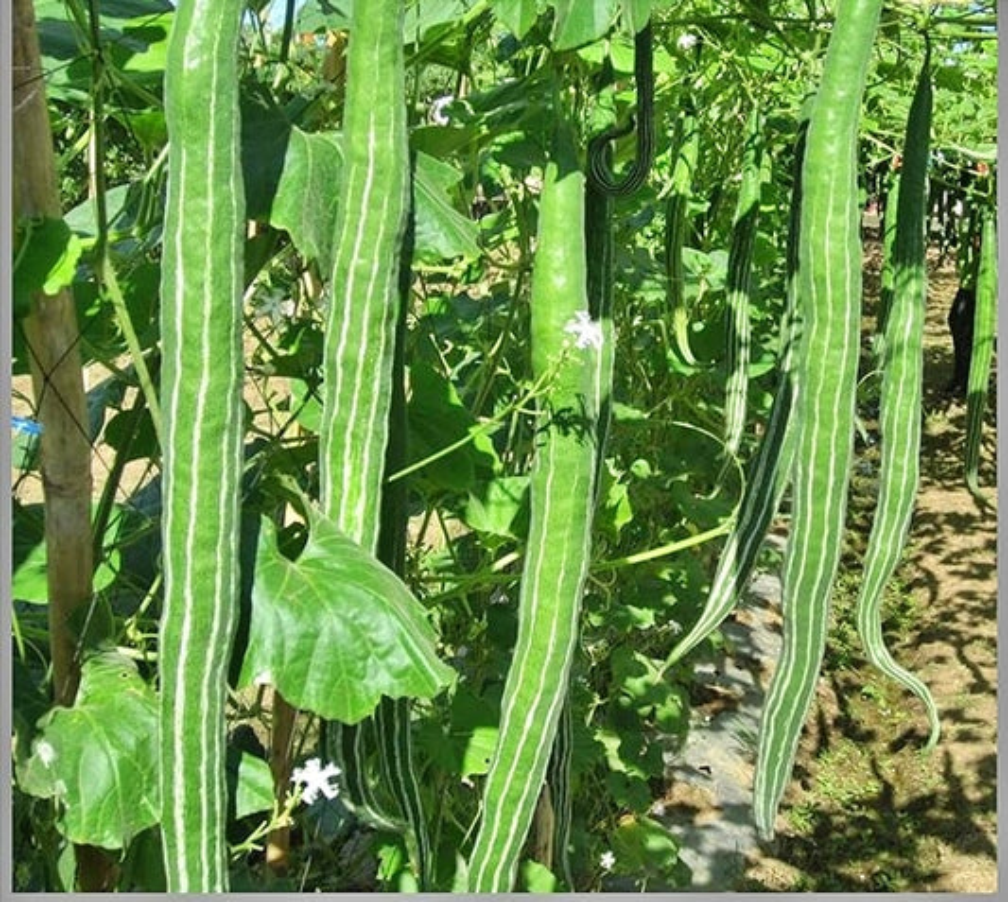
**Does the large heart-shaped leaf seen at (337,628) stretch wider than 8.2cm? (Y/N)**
Y

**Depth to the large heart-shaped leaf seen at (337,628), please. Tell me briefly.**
The large heart-shaped leaf seen at (337,628) is at a depth of 1.662m.

